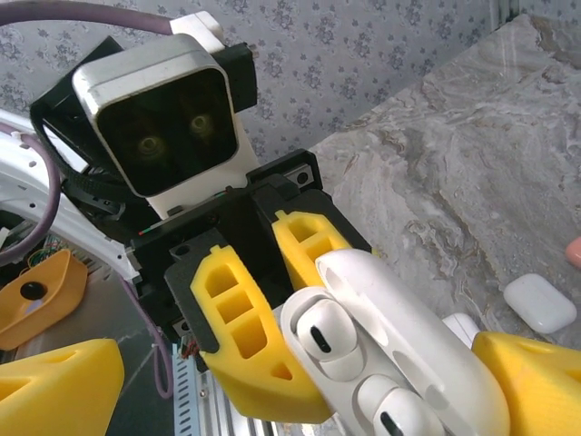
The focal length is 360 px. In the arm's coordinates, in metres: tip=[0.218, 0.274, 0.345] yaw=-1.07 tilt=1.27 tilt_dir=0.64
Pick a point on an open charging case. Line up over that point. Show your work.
Open charging case: pixel (427, 318)
Where the gripper would land: (297, 354)
Offset right in the picture ~ 0.034 m
Offset up in the picture ~ 0.001 m
Picture right, in the arm's axes = (cos(yaw), sin(yaw)) = (cos(-1.07), sin(-1.07)) = (0.480, -0.877)
Picture up, in the arm's axes = (-sin(yaw), cos(yaw)) = (0.877, 0.480)
Move = offset right * picture right + offset up * picture up = 0.034 * (0.480, -0.877) + 0.001 * (0.877, 0.480) = (0.017, -0.029) m
New position = tip + move = (0.218, 0.274) + (0.017, -0.029) = (0.235, 0.245) m
Length of the move = sqrt(0.017**2 + (-0.029)**2) = 0.034 m
Lined up before moving (within 0.02 m)? 0.034 >= 0.02, so no
